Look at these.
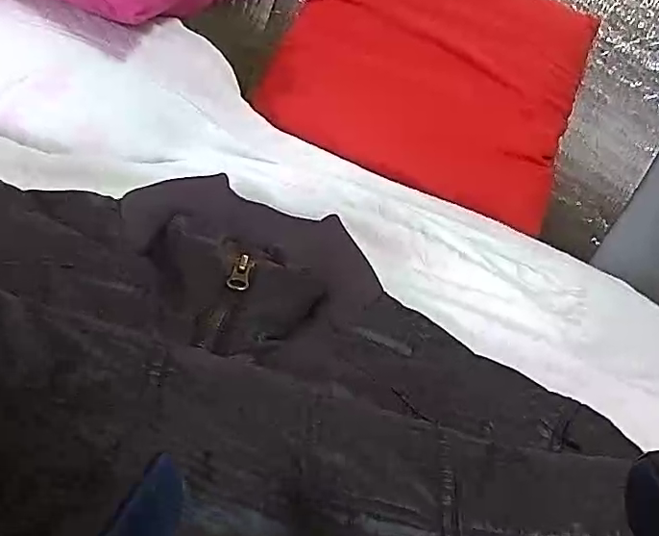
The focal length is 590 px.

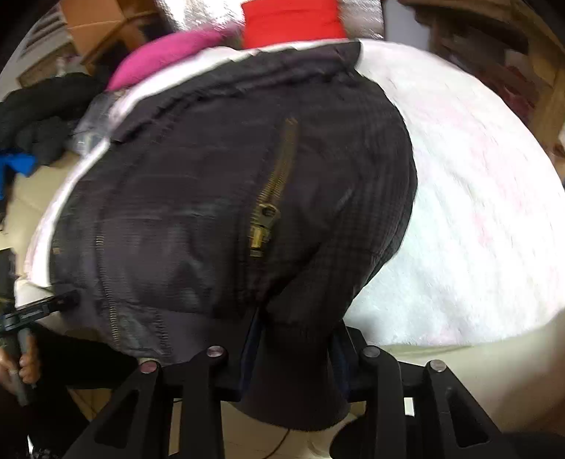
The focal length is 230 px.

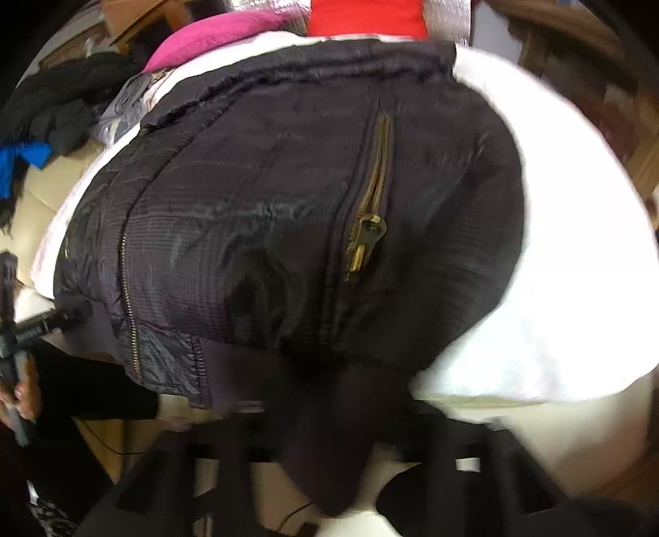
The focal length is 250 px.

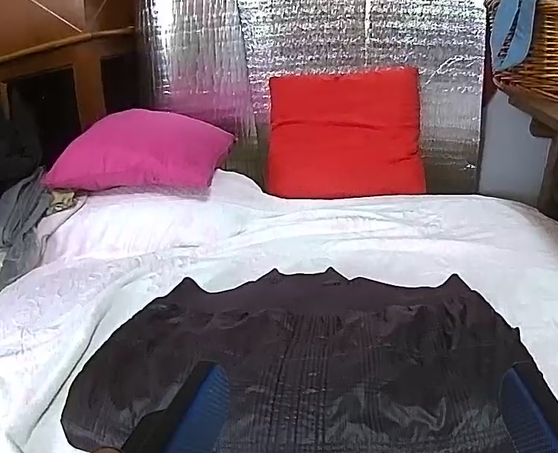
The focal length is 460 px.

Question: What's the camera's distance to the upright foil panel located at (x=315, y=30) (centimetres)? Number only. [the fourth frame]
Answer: 121.0

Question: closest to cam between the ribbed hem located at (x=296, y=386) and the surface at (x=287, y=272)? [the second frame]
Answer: ribbed hem located at (x=296, y=386)

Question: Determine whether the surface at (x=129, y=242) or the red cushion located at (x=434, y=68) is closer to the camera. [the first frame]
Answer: surface at (x=129, y=242)

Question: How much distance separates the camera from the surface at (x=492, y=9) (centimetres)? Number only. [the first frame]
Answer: 75.3

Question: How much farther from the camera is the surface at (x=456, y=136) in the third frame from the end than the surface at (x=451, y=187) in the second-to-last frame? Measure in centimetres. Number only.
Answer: 3.9

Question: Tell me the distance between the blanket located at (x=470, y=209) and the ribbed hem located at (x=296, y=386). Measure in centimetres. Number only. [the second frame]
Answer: 18.8

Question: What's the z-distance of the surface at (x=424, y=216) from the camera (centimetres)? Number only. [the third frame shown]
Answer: 13.2

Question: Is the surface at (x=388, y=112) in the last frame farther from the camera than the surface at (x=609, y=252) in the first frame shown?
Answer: Yes

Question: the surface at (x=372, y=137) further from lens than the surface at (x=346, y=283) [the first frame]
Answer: Yes

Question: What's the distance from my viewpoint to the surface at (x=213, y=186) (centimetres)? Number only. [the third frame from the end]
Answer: 17.0

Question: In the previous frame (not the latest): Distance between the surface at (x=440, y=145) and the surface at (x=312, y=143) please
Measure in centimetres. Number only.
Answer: 9.6

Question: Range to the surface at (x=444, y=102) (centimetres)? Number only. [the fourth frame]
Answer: 121.7

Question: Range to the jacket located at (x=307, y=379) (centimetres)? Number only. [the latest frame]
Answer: 44.3

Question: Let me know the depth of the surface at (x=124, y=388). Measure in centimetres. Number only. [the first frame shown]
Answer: 22.7

